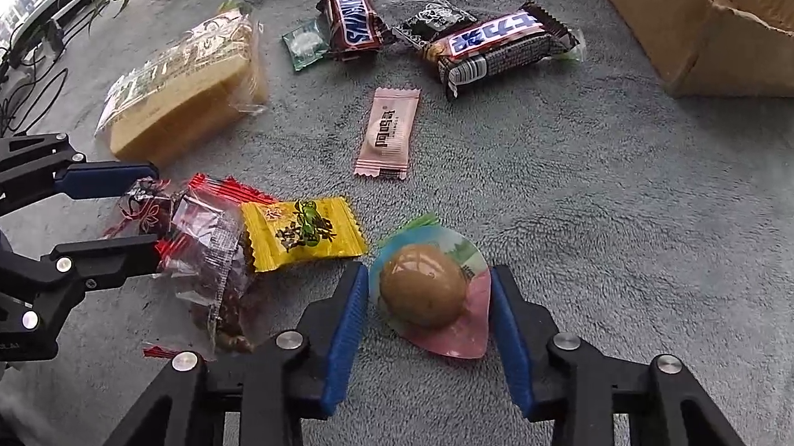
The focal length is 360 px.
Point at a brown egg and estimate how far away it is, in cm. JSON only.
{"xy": [422, 286], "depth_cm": 10.4}
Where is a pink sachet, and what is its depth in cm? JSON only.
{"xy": [384, 153], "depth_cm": 15.0}
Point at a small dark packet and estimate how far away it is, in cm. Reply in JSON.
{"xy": [358, 29], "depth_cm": 17.5}
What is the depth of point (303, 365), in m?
0.069
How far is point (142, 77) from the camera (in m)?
0.151
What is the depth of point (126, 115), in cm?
14.1
